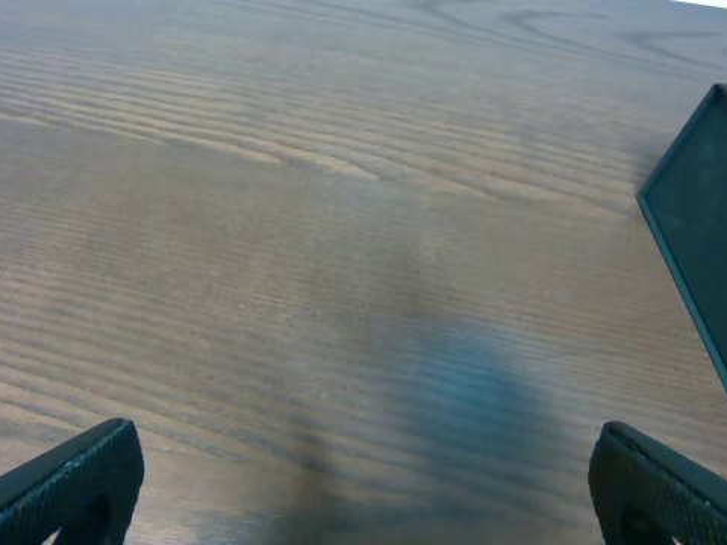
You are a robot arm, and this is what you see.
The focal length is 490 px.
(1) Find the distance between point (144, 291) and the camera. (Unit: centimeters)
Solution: 24.5 cm.
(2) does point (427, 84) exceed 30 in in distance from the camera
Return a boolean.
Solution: False
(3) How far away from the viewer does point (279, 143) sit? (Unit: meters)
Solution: 0.323 m.
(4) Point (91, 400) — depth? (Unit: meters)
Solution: 0.210 m.
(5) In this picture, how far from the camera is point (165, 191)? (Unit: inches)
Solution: 11.4 in.
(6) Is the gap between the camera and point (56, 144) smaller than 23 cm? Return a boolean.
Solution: False
